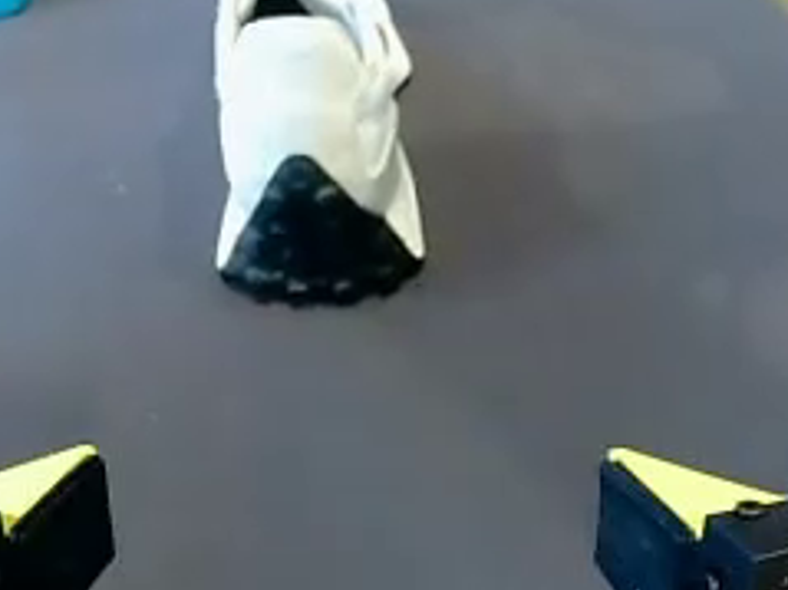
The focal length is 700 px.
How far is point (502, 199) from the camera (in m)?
0.340
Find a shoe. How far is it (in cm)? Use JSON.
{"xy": [321, 212], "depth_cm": 26.1}
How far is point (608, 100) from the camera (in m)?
0.395
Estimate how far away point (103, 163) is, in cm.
39.1
